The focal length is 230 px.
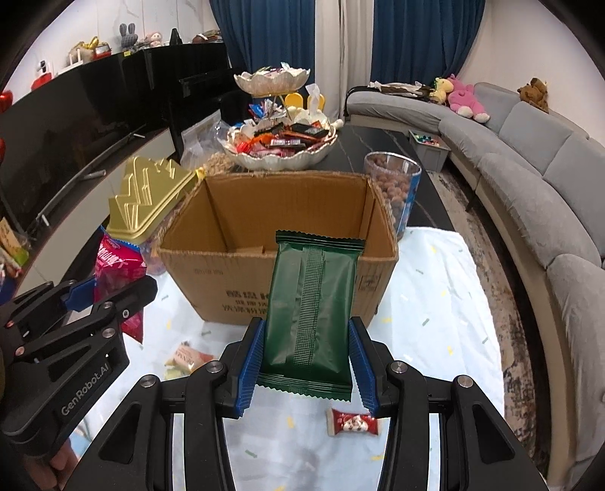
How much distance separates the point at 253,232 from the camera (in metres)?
0.362

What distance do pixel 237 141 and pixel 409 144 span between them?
0.660 metres

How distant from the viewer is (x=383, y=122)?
1.520 meters

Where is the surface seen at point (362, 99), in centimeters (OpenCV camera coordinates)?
(44.2, -126.5, 147.5)

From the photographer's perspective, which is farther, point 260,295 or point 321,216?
point 321,216

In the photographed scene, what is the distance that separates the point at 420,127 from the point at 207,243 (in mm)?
1832

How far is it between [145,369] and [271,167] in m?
0.434

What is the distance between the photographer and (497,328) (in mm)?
659

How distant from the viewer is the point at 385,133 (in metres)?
0.851

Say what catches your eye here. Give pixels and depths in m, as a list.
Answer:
- small red-and-white candy [354, 423]: 0.205 m
- dark green bar packet [314, 302]: 0.119 m

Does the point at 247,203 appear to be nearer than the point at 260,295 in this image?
No

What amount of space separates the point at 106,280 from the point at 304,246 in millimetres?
130

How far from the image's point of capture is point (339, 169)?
0.604 m

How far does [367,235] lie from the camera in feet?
1.007

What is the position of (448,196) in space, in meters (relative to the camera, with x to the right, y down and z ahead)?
(0.896, -0.403, 1.235)

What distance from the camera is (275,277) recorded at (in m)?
0.127

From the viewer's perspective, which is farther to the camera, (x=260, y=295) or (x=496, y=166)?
(x=496, y=166)

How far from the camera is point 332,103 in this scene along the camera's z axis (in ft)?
6.699
